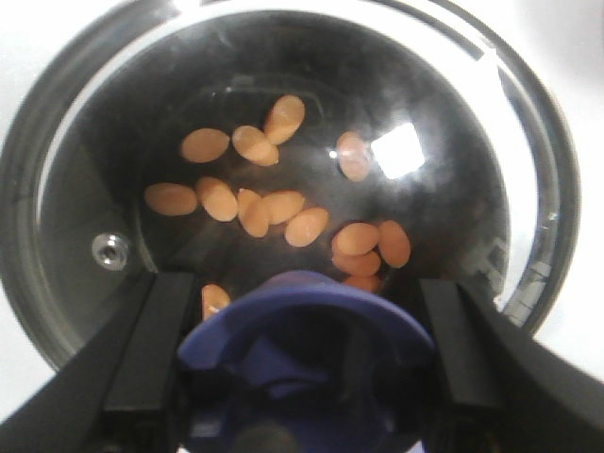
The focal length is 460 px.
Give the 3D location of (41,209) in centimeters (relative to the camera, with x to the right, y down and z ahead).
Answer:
(-10.5, 0.1, 18.8)

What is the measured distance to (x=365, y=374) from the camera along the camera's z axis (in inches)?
3.57

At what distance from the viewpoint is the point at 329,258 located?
0.26 m

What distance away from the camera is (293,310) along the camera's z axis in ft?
0.29

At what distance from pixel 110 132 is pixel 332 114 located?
112mm

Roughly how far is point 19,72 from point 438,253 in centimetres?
23.5

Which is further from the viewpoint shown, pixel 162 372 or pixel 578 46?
pixel 578 46

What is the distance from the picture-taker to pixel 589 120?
0.27 m

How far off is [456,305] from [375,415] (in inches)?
1.13

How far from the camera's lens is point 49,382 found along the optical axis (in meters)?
0.07

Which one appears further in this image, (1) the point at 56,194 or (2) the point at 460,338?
(1) the point at 56,194

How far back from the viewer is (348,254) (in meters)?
0.26

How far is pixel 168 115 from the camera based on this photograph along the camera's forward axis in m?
0.23

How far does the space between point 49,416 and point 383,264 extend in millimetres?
209

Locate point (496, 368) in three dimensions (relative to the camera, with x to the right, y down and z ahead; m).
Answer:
(0.034, 0.029, 0.082)

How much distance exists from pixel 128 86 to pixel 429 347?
18.4cm

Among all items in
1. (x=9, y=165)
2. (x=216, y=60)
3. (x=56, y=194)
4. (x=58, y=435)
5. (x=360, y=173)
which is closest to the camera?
(x=58, y=435)

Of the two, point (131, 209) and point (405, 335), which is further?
point (131, 209)

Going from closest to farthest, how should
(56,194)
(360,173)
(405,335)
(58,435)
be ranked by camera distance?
(58,435) → (405,335) → (56,194) → (360,173)

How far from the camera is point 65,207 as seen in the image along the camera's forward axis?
20.1 cm

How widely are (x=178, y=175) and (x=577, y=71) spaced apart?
226 mm

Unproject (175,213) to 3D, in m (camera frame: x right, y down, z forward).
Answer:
(-0.067, 0.004, 0.245)

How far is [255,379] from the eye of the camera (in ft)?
0.30
